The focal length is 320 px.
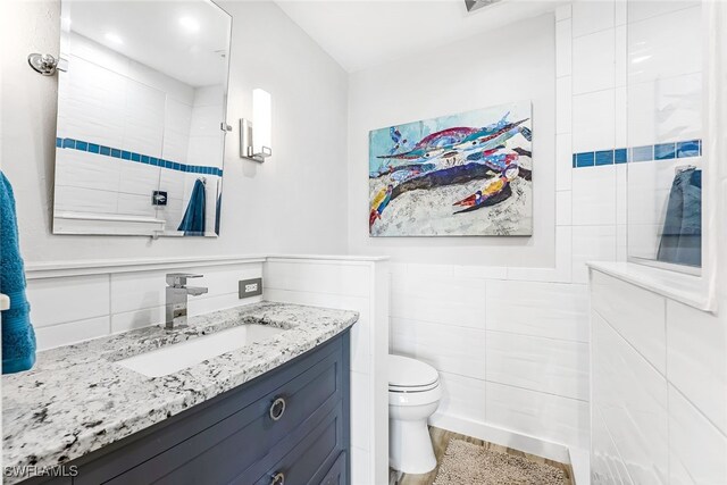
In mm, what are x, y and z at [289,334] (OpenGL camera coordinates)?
(-241, -298, -1048)

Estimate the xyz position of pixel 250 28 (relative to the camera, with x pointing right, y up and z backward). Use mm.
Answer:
(-563, 1064, -1612)

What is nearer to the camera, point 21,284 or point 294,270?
point 21,284

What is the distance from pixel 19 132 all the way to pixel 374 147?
181 centimetres

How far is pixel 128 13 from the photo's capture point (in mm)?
1092

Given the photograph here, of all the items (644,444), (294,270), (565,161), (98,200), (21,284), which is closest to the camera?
(21,284)

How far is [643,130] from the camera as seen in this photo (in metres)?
1.18

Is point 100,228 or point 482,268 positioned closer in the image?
point 100,228

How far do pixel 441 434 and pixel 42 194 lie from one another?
7.21ft

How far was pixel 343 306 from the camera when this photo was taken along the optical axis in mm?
1337

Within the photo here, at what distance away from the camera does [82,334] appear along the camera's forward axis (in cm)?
99

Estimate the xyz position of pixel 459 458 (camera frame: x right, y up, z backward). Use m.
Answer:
(0.52, -1.17, -1.76)

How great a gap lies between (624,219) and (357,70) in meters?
1.99

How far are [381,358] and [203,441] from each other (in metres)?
0.77

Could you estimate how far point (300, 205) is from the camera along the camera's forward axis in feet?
6.48

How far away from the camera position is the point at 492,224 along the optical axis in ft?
6.34

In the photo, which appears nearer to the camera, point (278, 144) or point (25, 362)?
point (25, 362)

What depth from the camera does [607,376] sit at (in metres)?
1.05

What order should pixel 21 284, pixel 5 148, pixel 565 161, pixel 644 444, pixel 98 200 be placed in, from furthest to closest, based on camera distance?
pixel 565 161, pixel 98 200, pixel 5 148, pixel 644 444, pixel 21 284

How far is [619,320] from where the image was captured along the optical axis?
86 cm

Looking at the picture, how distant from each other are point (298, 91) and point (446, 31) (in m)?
0.99

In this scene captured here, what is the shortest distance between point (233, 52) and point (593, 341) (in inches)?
79.1

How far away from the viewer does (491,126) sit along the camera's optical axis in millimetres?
1944
